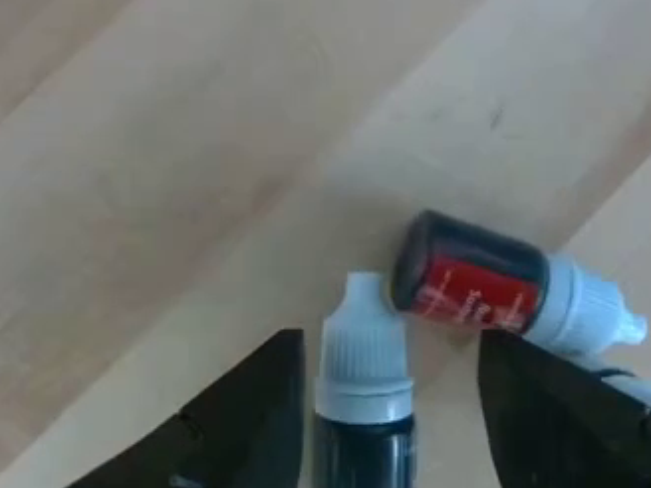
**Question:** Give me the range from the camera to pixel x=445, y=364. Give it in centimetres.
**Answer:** 12.8 centimetres

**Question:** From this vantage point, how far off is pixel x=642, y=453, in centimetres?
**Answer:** 6.5 centimetres

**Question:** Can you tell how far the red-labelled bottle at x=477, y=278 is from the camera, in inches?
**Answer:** 4.3 inches

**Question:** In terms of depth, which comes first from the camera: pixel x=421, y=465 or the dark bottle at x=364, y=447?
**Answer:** The dark bottle at x=364, y=447

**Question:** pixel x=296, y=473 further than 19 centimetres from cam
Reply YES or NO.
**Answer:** NO

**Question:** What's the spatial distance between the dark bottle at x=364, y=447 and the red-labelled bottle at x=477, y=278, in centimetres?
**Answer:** 3.4 centimetres

